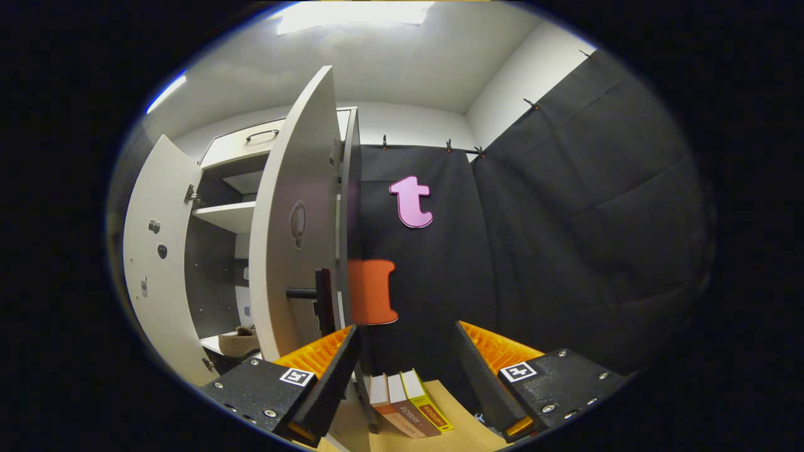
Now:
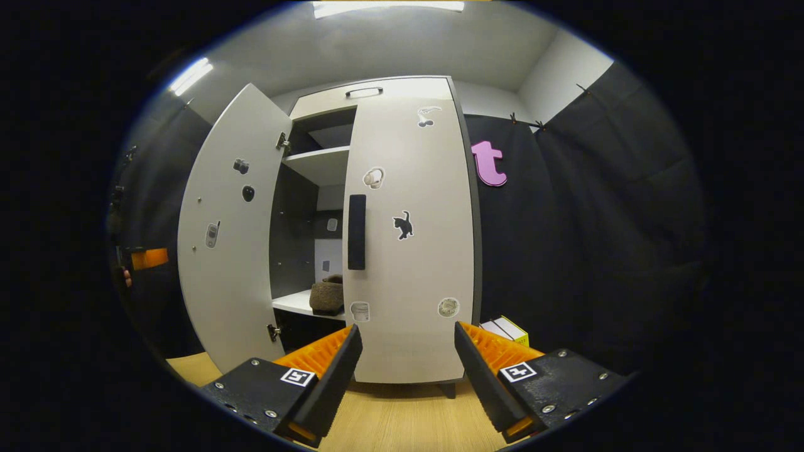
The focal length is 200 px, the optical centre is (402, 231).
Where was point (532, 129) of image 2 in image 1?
[470, 157]
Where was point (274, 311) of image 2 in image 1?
[203, 349]
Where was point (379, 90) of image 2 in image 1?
[275, 133]
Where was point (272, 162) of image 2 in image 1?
[181, 218]
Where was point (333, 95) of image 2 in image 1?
[237, 140]
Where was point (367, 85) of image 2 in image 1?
[268, 126]
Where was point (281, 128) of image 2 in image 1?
[189, 179]
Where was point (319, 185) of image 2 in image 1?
[235, 232]
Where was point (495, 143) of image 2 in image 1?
[423, 177]
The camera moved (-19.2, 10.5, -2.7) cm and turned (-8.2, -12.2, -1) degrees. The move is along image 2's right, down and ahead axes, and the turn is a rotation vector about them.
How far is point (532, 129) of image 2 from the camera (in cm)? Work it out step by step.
In image 1: (470, 157)
Lens distortion: too large to triangulate
Estimated depth ≈ 89.1 cm
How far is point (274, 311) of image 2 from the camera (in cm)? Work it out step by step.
In image 1: (203, 349)
Lens distortion: too large to triangulate
Estimated depth ≈ 41.9 cm
